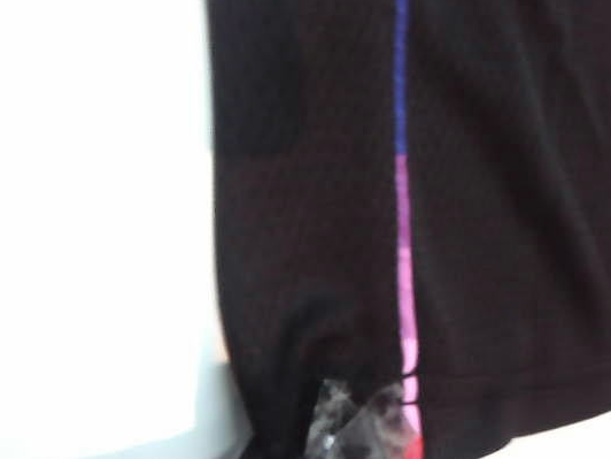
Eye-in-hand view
Guess how far point (219, 427) is from the lens. Answer in inches. Digits only.
3.9
Would point (236, 196) be more than 2.1 in from the camera in this shot?
Yep
is point (298, 344) more distant from the lens than point (128, 63)
Yep
In this picture, how far from the camera is point (332, 41) (inches)? Digits only.
3.9
